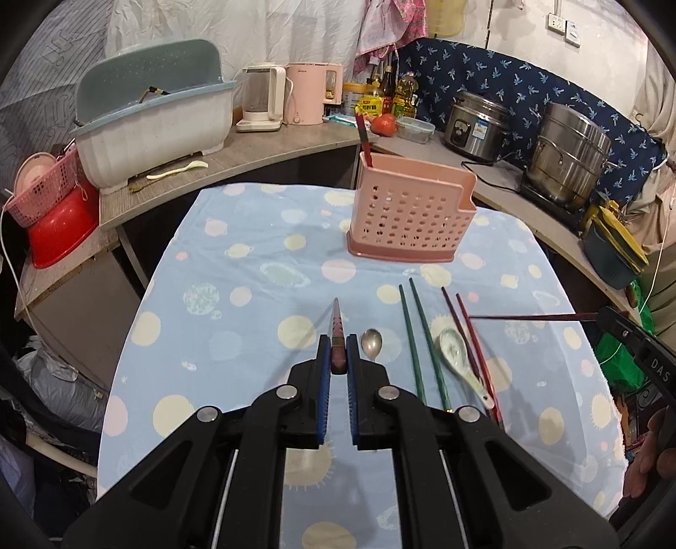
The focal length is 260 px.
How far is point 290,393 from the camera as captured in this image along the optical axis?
0.236 feet

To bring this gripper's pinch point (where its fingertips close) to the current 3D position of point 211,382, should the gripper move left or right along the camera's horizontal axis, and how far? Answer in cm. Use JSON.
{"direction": "left", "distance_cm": 13.7}

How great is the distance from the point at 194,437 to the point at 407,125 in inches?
40.14

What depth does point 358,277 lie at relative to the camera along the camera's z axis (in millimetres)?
371

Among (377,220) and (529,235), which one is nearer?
(377,220)

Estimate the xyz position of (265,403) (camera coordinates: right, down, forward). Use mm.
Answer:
(-21, 37, 66)

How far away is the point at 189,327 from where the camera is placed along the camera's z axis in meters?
0.280

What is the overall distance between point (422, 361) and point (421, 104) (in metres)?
1.380

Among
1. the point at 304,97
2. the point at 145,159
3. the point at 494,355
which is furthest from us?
the point at 304,97

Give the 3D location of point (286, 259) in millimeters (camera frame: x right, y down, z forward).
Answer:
(-77, -22, 378)

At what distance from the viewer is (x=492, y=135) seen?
744 millimetres

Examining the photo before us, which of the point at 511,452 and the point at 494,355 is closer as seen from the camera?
the point at 511,452

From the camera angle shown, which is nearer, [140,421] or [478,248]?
[140,421]

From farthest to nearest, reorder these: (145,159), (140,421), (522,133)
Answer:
(522,133)
(145,159)
(140,421)

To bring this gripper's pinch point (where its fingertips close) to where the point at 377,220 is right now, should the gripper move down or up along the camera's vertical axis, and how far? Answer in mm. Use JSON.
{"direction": "up", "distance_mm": 110}

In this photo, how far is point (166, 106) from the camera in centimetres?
35.6

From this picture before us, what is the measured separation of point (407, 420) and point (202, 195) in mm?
520

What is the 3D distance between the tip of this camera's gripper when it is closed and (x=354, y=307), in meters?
0.206

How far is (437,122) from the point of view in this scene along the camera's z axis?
3.741 feet

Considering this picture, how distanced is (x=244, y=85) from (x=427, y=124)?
724 millimetres

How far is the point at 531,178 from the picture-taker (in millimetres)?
667

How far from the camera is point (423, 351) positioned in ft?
0.972

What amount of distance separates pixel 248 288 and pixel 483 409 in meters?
0.337

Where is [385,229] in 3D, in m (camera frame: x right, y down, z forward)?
(0.068, -0.065, 0.365)

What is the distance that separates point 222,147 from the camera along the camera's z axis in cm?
56.6

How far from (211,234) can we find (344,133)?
0.553m

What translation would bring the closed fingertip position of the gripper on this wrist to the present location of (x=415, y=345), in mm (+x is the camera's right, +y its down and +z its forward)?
(94, 52, 168)
